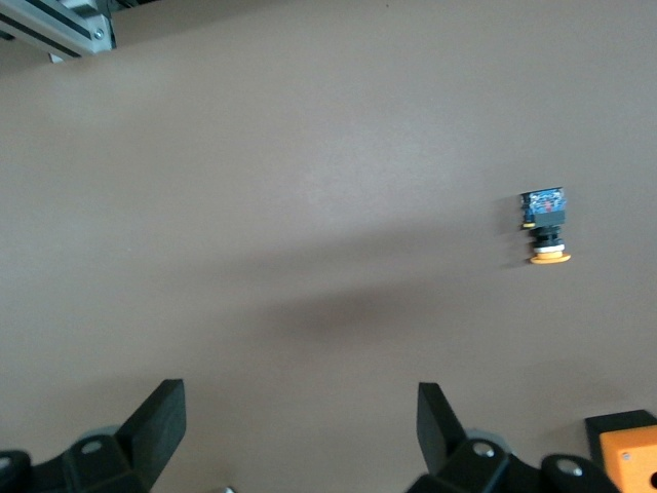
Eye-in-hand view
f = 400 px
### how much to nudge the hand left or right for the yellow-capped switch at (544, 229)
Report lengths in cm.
24.3 centimeters right

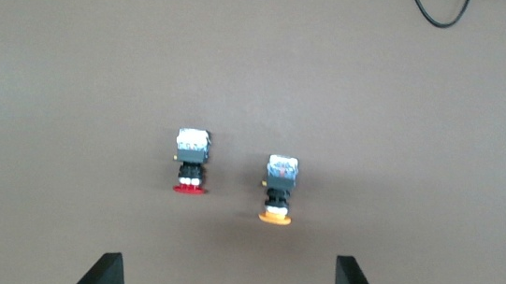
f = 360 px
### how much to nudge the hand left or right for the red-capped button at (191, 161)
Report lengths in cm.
6.4 centimeters left

